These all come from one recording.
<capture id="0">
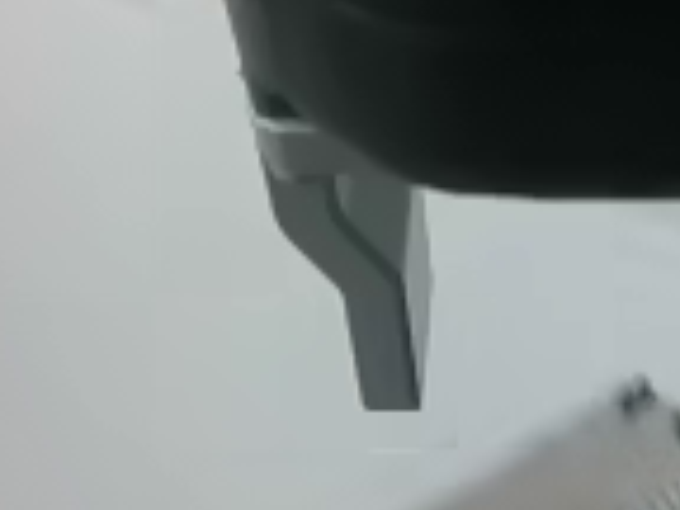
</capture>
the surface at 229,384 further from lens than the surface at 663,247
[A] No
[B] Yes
B
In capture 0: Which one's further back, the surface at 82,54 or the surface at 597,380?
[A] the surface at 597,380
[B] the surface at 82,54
B
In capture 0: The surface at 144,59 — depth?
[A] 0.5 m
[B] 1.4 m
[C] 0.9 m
B
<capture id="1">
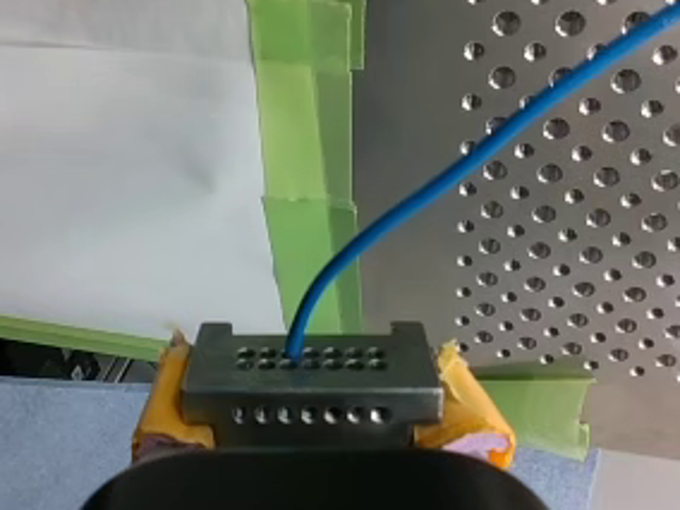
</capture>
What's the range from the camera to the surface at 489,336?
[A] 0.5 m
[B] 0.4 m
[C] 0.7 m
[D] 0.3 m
B
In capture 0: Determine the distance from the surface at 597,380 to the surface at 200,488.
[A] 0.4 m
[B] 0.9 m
A
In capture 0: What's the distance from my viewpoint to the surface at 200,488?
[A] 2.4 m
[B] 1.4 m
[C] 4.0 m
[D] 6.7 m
B
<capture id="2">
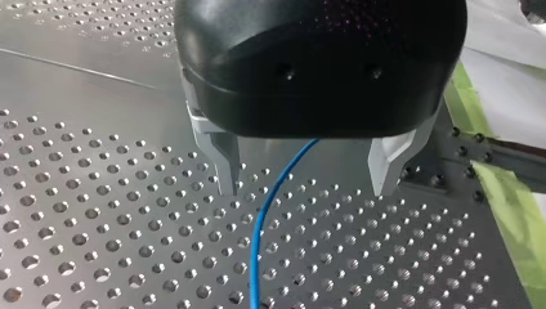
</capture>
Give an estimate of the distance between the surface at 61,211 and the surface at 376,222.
0.2 m.
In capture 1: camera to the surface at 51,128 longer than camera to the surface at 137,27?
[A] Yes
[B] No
A
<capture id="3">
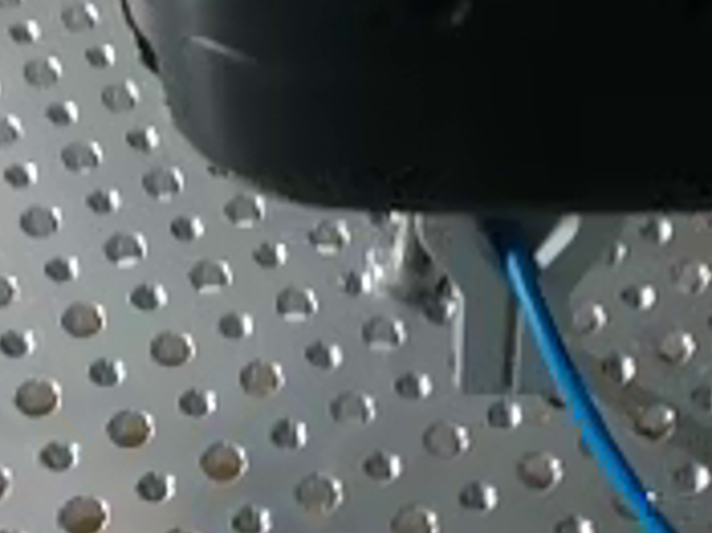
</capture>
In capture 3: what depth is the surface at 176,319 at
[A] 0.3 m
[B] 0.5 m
A
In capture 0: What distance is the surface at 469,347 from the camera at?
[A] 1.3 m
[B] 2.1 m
A
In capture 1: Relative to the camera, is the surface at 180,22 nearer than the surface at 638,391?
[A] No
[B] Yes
B
